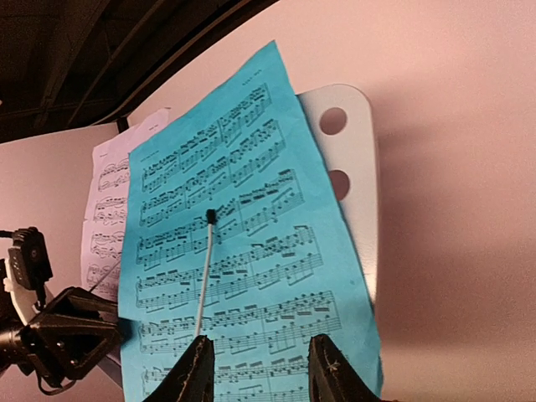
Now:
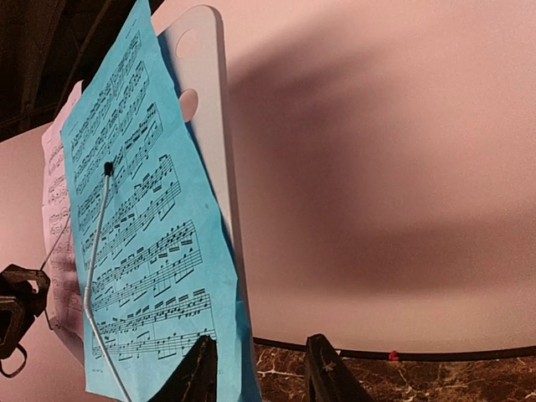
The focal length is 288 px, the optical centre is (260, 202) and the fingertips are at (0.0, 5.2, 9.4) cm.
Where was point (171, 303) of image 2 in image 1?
[296, 361]
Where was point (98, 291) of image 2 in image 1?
[160, 335]
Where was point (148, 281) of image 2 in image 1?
[260, 338]
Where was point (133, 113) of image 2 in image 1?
[255, 169]
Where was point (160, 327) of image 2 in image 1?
[279, 381]
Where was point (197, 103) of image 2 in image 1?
[348, 186]
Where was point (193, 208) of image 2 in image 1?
[336, 282]
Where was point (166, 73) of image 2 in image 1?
[311, 144]
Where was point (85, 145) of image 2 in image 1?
[167, 179]
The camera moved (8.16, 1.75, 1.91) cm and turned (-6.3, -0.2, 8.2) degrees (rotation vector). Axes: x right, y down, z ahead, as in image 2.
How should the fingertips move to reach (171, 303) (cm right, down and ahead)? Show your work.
In image 1: (296, 361)
Lens distortion: too large to triangulate
Depth: about 14.8 cm
Right of the camera: about -5.0 cm
Down from the camera: about 5.6 cm
Offset = (right, down, depth) - fingertips = (-5.0, 5.6, 14.8) - (0.0, 5.2, 9.4) = (-5.0, 0.4, 5.4) cm
Between the fingers? no
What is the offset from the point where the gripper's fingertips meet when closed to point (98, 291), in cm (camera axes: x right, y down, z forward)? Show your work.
In image 1: (160, 335)
Lens distortion: too large to triangulate
Depth: about 21.0 cm
Right of the camera: about -13.8 cm
Down from the camera: about 7.6 cm
Offset = (right, down, depth) - fingertips = (-13.8, 7.6, 21.0) - (0.0, 5.2, 9.4) = (-13.8, 2.4, 11.6) cm
Between the fingers? no
